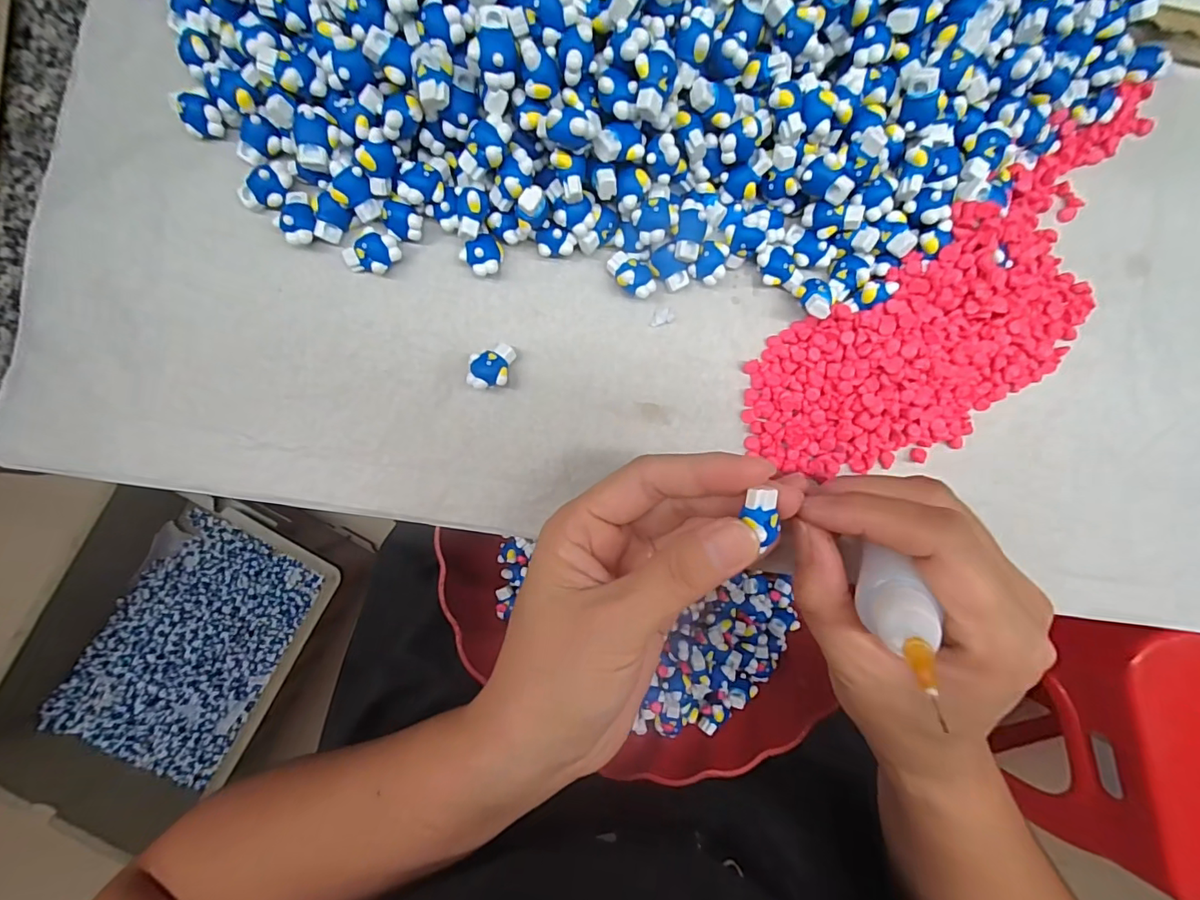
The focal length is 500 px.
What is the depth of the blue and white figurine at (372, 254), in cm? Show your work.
Endpoints: (354, 272), (392, 235)
Actual size ~ 2.1 cm
Size in the image = sqrt((392 - 354)**2 + (272 - 235)**2) = 53 px
Distance from the camera = focal length * actual size / size in the image = 500 * 2.1 / 53 = 19.8 cm
